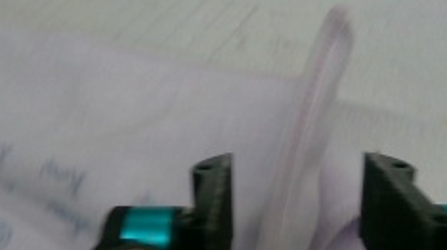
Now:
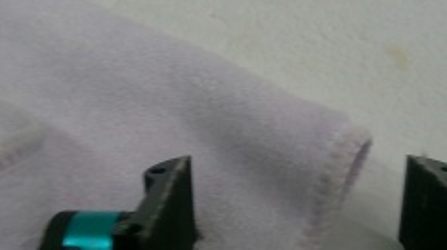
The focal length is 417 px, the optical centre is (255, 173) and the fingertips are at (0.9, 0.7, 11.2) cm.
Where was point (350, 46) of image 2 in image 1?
[410, 120]
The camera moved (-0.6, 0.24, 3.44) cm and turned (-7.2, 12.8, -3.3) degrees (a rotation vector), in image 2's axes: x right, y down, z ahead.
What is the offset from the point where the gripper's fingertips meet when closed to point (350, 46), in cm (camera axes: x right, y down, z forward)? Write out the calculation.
In image 1: (410, 120)
Lens distortion: small
Corrected for the turn = (410, 120) rotated by (7.2, -12.8, 3.3) degrees = (317, 76)
Parallax in x = 317 - 350 = -33 px
Pixels from centre = 317 - 255 = 62 px
Depth = (focal length * move right - pixels from centre * move ahead) / parallax = (417 * (-0.6) - 62 * 3.44) / (-33) = (-250.2 - 213.28) / (-33) = -463.48 / (-33) = 14.0 cm
Right of the camera = (x - centre x) * depth / focal length = (350 - 255) * 14.0 / 417 = 3.2 cm
Down from the camera = (y - centre y) * depth / focal length = (46 - 173) * 14.0 / 417 = -4.3 cm
Offset = (right, down, depth) - fingertips = (3.2, -4.3, 14.0) - (0.9, 0.7, 11.2) = (2.3, -5.0, 2.8) cm
Between the fingers? no
